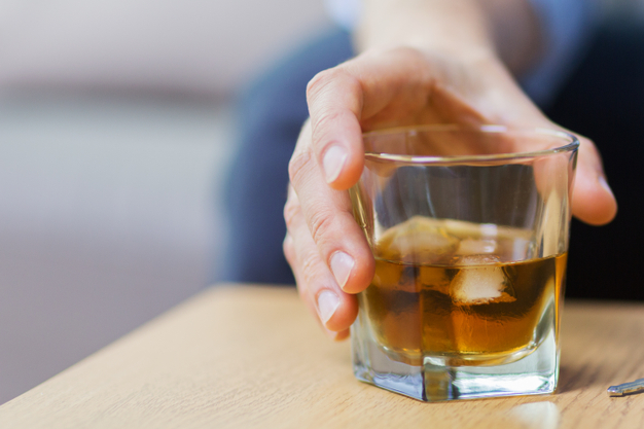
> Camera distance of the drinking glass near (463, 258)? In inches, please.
19.8 inches.
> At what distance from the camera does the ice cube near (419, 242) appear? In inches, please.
19.9 inches.
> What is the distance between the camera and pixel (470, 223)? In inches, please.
20.2 inches.
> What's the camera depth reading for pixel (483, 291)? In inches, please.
19.7 inches.
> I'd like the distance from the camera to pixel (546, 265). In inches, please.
20.3 inches.
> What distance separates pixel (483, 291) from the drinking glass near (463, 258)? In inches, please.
0.5 inches.
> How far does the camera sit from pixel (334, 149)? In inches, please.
19.4 inches.
